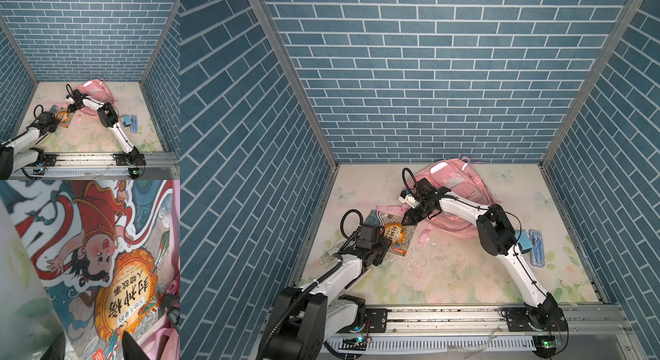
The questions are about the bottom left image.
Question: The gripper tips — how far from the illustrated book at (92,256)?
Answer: 67 millimetres.

